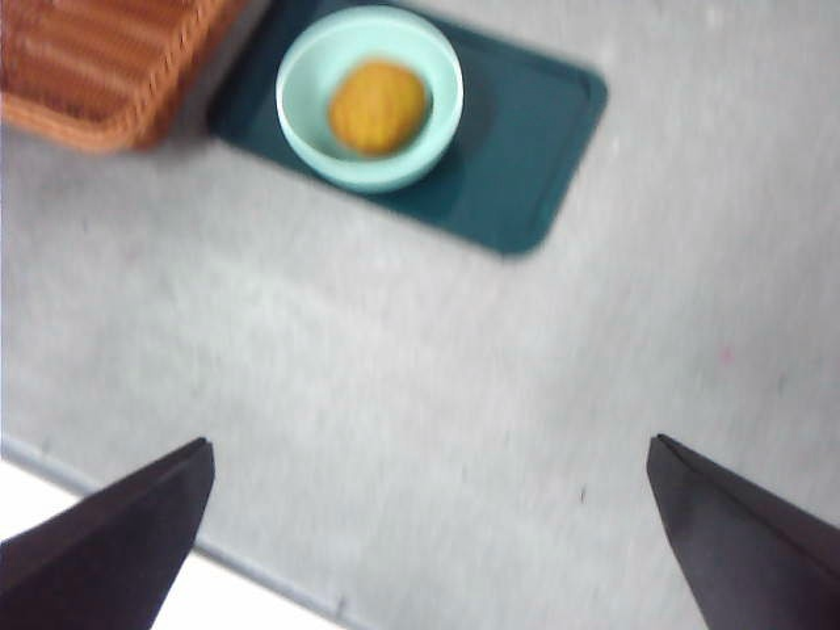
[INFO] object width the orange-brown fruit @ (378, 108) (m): 0.058
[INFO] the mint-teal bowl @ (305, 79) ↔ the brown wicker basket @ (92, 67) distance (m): 0.180
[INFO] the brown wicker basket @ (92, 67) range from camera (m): 0.446
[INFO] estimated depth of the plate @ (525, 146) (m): 0.429
